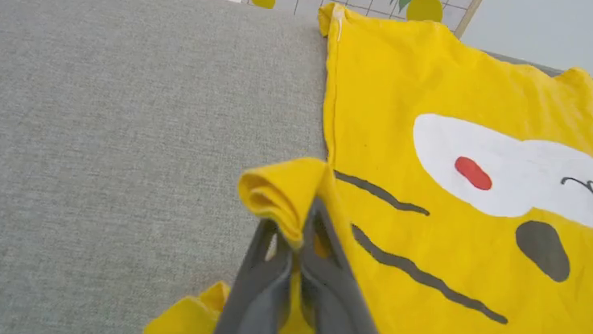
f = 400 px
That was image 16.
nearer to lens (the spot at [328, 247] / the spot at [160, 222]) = The spot at [328, 247]
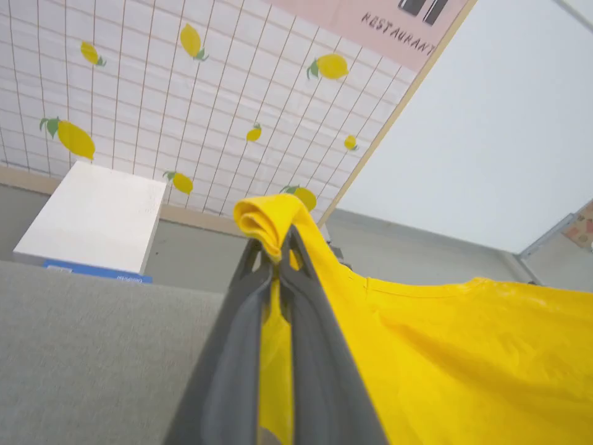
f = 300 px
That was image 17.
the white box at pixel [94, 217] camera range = 0.60 meters
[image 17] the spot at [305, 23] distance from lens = 0.56 meters
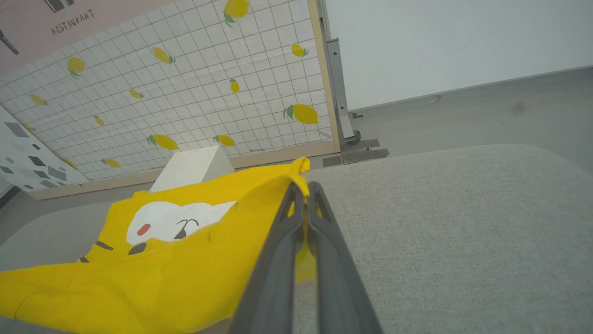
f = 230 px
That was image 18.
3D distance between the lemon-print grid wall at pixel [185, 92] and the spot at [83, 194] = 1.00 meters
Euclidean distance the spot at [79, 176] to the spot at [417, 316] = 1.52 meters
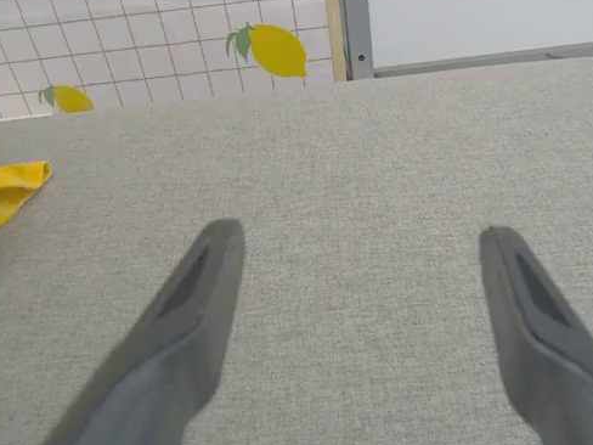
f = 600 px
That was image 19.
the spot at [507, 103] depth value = 0.37 meters
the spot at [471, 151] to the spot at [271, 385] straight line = 0.18 meters
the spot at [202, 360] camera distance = 0.09 meters
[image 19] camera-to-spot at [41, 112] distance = 0.99 meters
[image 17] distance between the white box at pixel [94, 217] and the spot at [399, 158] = 0.93 meters
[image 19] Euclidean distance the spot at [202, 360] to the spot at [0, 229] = 0.27 meters
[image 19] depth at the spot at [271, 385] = 0.22 meters
